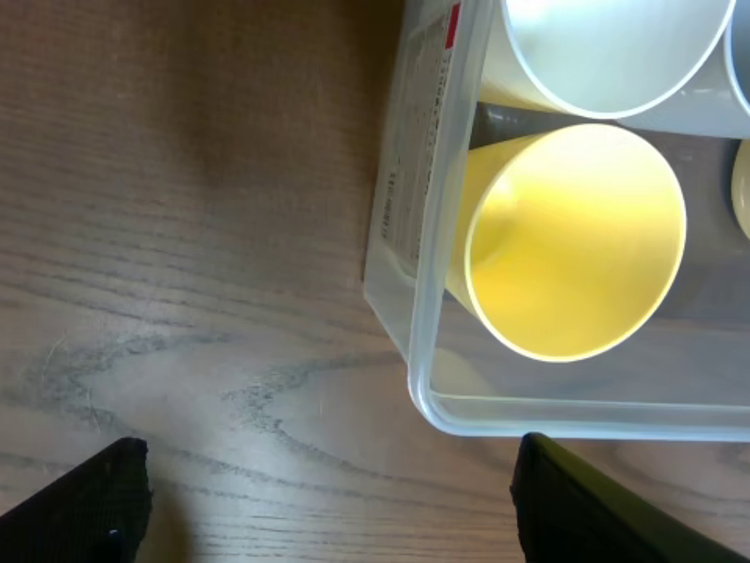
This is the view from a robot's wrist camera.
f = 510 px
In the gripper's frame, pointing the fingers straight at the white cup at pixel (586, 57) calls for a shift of 8.1 centimetres right and 6.6 centimetres up.
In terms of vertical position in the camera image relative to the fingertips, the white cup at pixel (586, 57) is further up.
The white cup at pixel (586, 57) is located 14.2 centimetres from the end effector's fingertips.
